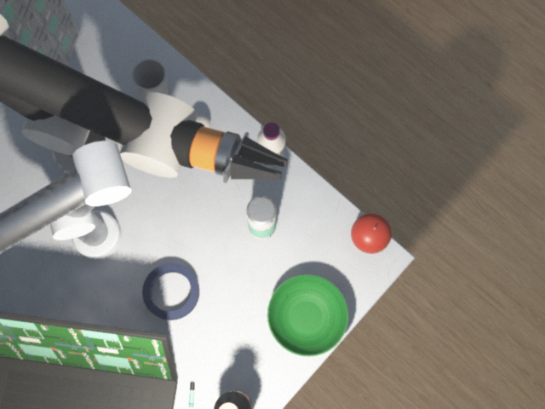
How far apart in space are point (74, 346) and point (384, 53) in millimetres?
1718

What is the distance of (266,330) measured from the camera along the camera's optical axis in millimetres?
1208

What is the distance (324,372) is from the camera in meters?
2.096

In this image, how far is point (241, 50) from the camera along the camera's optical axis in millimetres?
2400

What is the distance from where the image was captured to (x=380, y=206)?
224.4 centimetres

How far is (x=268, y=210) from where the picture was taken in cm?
113.0

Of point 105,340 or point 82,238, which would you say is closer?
point 105,340

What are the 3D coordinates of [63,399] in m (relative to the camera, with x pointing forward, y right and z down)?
(1.162, -0.377, 0.351)

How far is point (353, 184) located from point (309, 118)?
0.962 feet

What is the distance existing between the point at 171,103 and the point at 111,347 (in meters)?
0.413

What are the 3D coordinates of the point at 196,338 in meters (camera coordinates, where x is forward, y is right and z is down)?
(1.203, -0.142, 0.250)

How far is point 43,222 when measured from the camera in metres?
0.969

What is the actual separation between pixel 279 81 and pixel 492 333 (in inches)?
45.23

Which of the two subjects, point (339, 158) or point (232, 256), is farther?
point (339, 158)

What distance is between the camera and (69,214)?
102.1 cm

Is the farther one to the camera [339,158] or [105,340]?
[339,158]

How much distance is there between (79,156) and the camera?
3.086 ft

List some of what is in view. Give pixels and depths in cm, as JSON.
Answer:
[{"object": "bottle", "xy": [272, 141], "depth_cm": 117.4}]
